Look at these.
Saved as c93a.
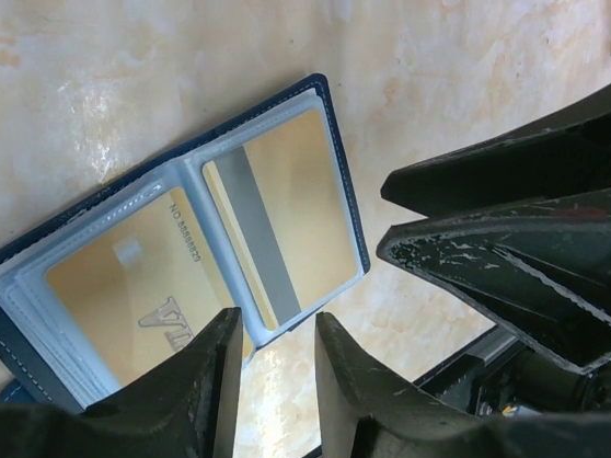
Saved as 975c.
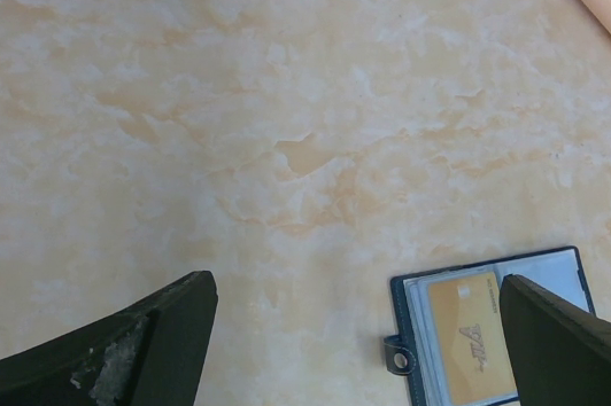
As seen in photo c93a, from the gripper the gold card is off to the left.
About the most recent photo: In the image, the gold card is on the right.
